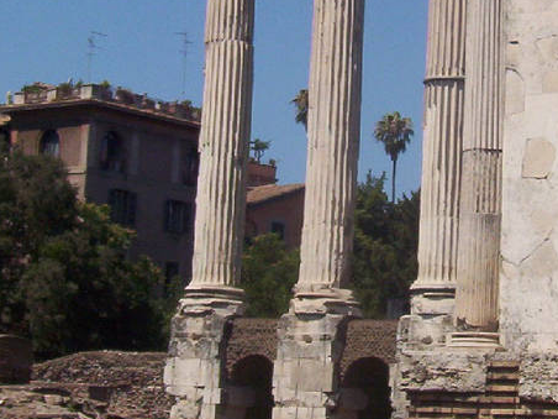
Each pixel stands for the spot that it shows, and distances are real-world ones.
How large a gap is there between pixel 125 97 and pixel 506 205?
49479 mm

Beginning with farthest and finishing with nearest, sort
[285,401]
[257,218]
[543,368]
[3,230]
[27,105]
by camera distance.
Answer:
[257,218], [27,105], [3,230], [285,401], [543,368]

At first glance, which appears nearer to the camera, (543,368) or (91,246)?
(543,368)

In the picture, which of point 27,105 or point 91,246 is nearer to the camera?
point 91,246

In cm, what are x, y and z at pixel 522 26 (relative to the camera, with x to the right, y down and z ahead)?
(169, -126, 1304)

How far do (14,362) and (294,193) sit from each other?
48190mm

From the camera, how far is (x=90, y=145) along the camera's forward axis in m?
60.0

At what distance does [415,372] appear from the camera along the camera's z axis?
42.6ft

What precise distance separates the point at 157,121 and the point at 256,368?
96.6 ft

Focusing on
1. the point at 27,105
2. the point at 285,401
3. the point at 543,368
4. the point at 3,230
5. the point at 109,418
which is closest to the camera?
the point at 543,368

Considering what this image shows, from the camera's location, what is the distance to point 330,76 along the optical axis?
103 ft

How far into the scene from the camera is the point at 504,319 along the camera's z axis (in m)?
12.8

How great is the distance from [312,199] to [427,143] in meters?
2.47

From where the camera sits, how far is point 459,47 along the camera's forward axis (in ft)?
98.4

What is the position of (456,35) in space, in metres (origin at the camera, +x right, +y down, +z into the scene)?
(2.81, -2.76, 29.98)

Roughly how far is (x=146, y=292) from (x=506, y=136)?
35054 mm

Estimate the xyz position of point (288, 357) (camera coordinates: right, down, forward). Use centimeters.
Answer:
(15, 242, 3127)

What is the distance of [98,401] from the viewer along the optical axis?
23.2 metres

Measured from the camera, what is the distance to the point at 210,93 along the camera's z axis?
32.8 meters

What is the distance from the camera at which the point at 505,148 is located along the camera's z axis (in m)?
12.9

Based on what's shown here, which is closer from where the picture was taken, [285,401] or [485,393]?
[485,393]

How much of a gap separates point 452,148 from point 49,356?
17590 mm

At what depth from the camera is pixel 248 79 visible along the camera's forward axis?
32812 mm
